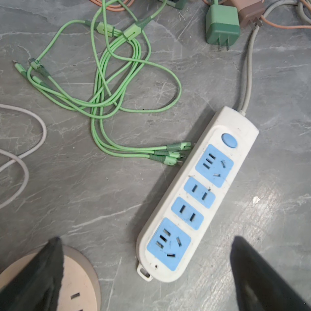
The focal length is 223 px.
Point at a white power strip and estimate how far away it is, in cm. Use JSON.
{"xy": [199, 193], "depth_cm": 23.8}
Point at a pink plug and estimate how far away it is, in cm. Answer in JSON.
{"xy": [246, 5], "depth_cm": 32.0}
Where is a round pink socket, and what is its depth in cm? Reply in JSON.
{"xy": [78, 293], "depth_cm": 20.1}
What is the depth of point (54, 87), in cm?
28.5
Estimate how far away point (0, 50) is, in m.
0.29
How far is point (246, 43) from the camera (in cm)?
33.5
